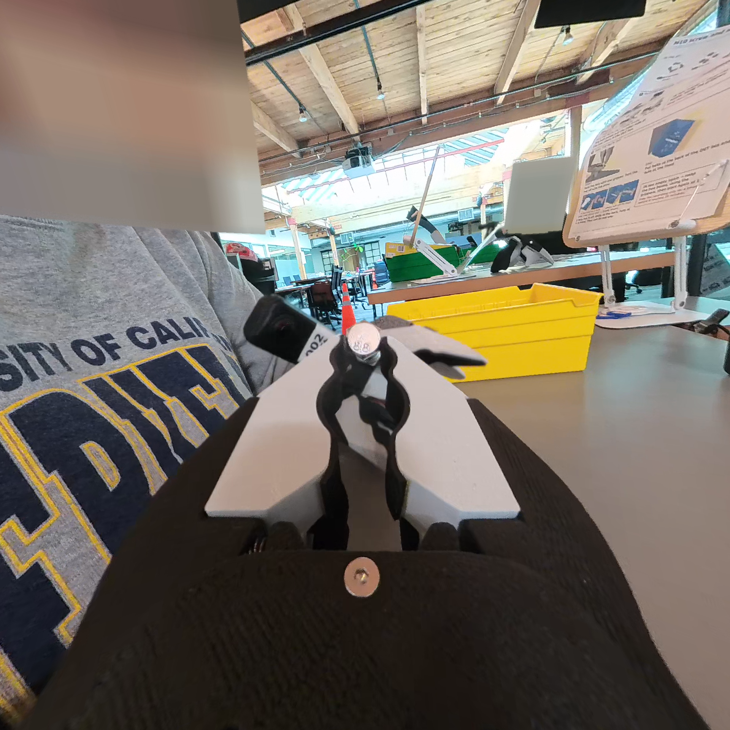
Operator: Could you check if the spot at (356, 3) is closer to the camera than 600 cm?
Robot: yes
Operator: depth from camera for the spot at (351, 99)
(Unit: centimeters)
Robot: approximately 451.1 cm
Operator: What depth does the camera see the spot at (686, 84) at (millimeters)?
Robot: approximately 519 mm
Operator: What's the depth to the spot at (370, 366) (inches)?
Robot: approximately 10.2 in
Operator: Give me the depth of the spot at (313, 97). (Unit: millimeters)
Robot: approximately 4307 mm
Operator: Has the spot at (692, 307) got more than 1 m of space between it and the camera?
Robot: no
